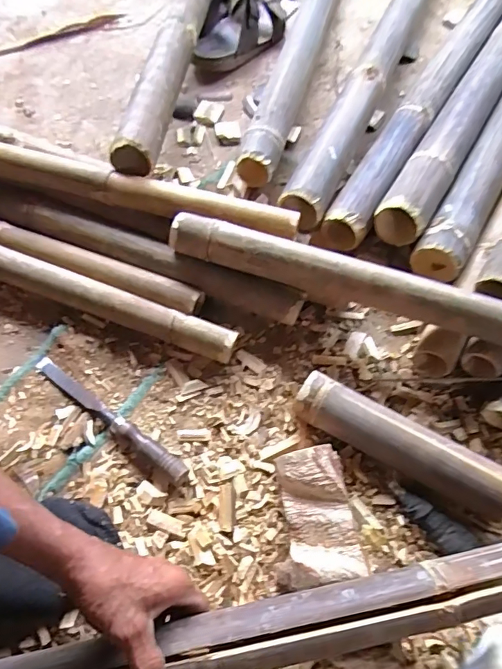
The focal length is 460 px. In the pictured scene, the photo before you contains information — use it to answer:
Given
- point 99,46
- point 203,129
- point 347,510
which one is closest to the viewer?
point 347,510

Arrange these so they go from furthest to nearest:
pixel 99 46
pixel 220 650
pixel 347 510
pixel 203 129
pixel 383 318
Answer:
pixel 99 46 > pixel 203 129 > pixel 383 318 > pixel 347 510 > pixel 220 650

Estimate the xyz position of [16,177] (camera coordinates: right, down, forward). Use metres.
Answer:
(-0.312, -0.203, 0.647)

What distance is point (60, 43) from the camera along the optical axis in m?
0.89

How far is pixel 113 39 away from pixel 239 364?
27.61 inches

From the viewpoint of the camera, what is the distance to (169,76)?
0.70 metres

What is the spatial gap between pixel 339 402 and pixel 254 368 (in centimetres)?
12.8

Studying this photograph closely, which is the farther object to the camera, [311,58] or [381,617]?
[311,58]

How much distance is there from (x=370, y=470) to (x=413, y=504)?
6.0cm

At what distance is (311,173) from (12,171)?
40.1 cm

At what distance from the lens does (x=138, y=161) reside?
0.64m

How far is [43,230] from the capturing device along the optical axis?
2.126 feet

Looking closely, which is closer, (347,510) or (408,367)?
(347,510)

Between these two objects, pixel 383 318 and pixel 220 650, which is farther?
pixel 383 318

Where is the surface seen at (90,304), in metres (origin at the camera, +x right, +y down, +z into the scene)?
(-0.205, -0.032, 0.608)

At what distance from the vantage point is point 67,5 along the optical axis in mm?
948

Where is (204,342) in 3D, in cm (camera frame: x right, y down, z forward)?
(-5.6, 1.6, 57.8)

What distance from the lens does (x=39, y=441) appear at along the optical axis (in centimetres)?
54.5

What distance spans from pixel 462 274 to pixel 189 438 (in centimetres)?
42.1

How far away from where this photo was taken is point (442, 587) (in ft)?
1.29

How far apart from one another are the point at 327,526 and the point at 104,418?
28.7cm

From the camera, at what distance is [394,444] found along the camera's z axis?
515 millimetres

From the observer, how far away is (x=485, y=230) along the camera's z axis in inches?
25.84
